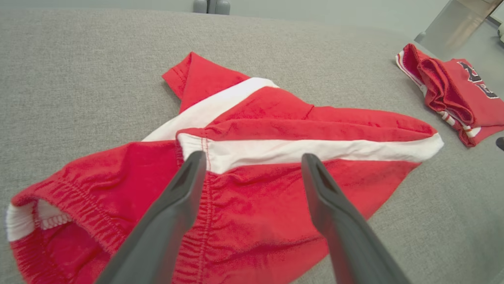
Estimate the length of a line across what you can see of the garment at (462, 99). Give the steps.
True span ≈ 19.1 cm
Opposite edges: (412, 44), (492, 133)
Span in the image = √((492 − 412)² + (133 − 44)²) = 120 px
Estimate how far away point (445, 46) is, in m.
2.07
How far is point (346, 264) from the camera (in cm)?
6.3
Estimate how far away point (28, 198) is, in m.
0.11
